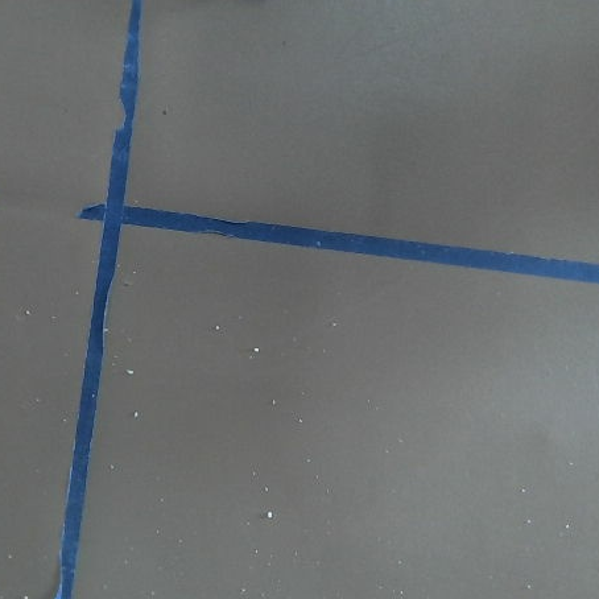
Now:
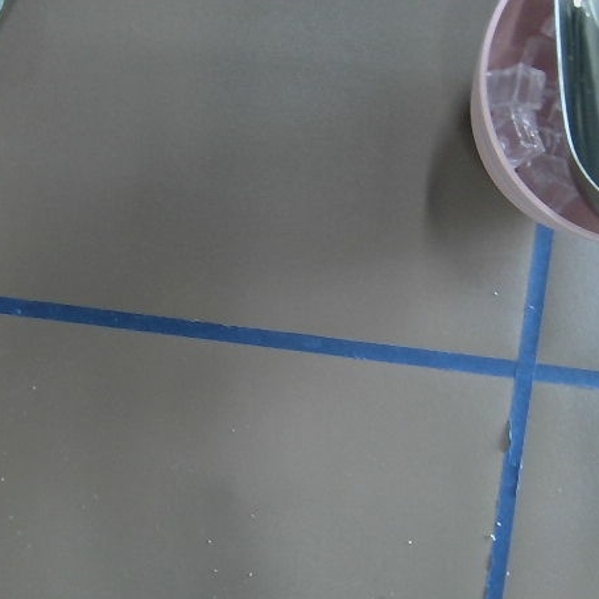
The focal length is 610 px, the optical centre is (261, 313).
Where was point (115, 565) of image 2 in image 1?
[418, 512]
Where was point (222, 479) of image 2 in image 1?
[536, 424]
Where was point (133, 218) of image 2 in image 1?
[444, 142]
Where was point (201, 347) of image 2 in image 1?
[516, 282]
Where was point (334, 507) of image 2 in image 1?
out of view
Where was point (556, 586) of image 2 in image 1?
out of view
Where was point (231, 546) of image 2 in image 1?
[544, 495]
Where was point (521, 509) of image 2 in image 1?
out of view
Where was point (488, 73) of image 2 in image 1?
out of view
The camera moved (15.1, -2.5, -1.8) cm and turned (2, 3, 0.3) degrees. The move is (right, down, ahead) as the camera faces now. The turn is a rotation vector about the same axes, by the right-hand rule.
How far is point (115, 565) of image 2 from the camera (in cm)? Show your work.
Same point in image 1: (418, 512)
Lens distortion: small
Corrected for the turn = (418, 512) rotated by (-2, -3, -0.3) degrees = (387, 533)
Disparity in x = 387 - 115 = 272 px
Pixels from centre = 387 - 261 = 126 px
Depth = (focal length * move right - pixels from centre * move ahead) / disparity = (610 * 15.1 - 126 * (-1.8)) / 272 = (9211 - (-226.8)) / 272 = 9437.8 / 272 = 34.7 cm
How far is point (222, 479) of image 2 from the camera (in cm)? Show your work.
Same point in image 1: (536, 424)
Lens distortion: small
Corrected for the turn = (536, 424) rotated by (-2, -3, -0.3) degrees = (501, 442)
Disparity in x = 501 - 222 = 279 px
Pixels from centre = 501 - 261 = 240 px
Depth = (focal length * move right - pixels from centre * move ahead) / disparity = (610 * 15.1 - 240 * (-1.8)) / 279 = (9211 - (-432)) / 279 = 9643 / 279 = 34.6 cm
